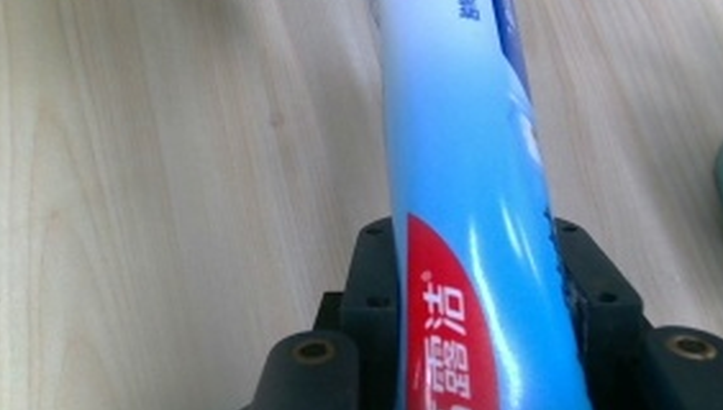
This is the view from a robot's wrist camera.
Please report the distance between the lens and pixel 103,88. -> Approx. 21.7 cm
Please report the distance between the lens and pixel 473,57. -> Approx. 9.2 cm
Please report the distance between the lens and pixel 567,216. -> Approx. 20.7 cm
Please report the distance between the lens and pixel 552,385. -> Approx. 6.9 cm
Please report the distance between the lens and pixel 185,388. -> Approx. 18.4 cm
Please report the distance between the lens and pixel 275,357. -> Approx. 7.1 cm
